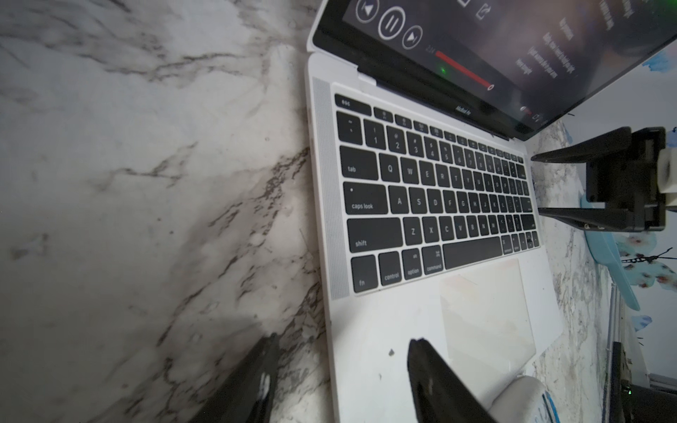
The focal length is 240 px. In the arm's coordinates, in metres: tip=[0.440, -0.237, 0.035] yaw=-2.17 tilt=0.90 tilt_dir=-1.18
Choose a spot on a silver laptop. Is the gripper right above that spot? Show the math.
Silver laptop: pixel (438, 81)
Spot straight below the gripper: (316, 339)
Offset right in the image ≈ 0.070 m
Offset up in the image ≈ 0.146 m
Image right, in the arm's axes = (cos(yaw), sin(yaw)) = (cos(-2.17), sin(-2.17)) = (-0.564, -0.826)
Image up, in the arm's axes = (-sin(yaw), cos(yaw)) = (0.826, -0.564)
Move = offset right × image right + offset up × image up = 0.070 × (-0.564, -0.826) + 0.146 × (0.826, -0.564) = (0.081, -0.140) m
Goal = tip + move = (0.440, -0.237) + (0.081, -0.140) = (0.521, -0.377) m
Distance to move = √(0.081² + (-0.140)²) = 0.162 m
Lined up (within 0.02 m)? 0.162 ≥ 0.02, so no
